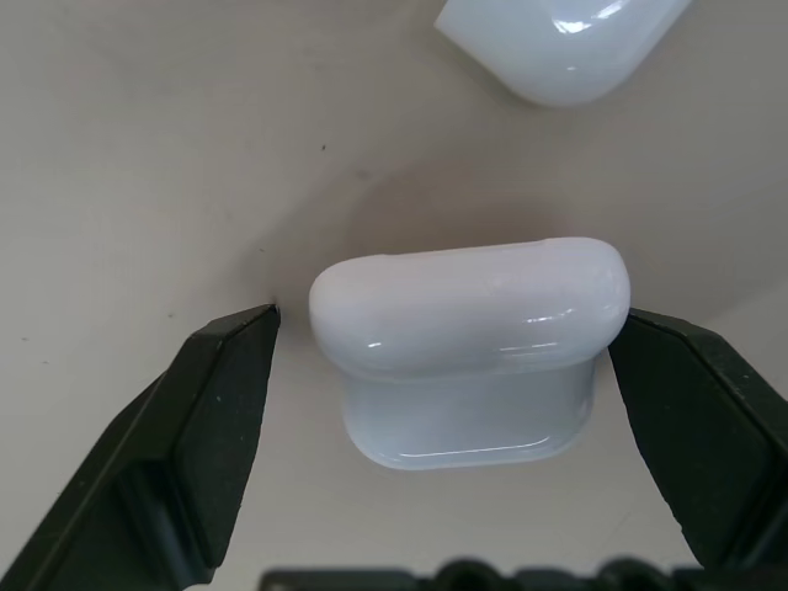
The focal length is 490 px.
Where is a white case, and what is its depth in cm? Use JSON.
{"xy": [469, 345], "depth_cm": 7.4}
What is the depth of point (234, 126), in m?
0.082
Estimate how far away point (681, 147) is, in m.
0.081
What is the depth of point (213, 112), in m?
0.081
